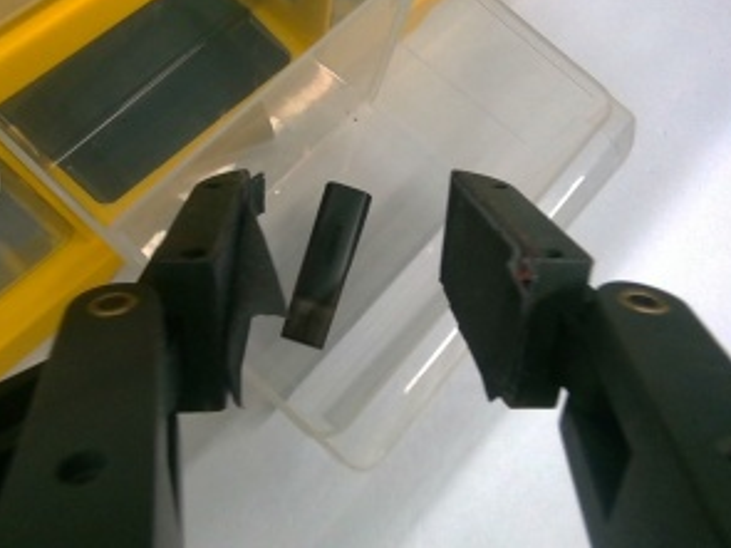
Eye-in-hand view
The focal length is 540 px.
1. How broad is the small black rectangular bar at (328, 266)?
From the image, the width of the small black rectangular bar at (328, 266) is estimated at 1.7 cm.
2. Okay, and how long is the small black rectangular bar at (328, 266)?
The overall length of the small black rectangular bar at (328, 266) works out to 6.0 cm.
3. The small black rectangular bar at (328, 266) — depth?
In camera coordinates, the small black rectangular bar at (328, 266) has a depth of 19.5 cm.
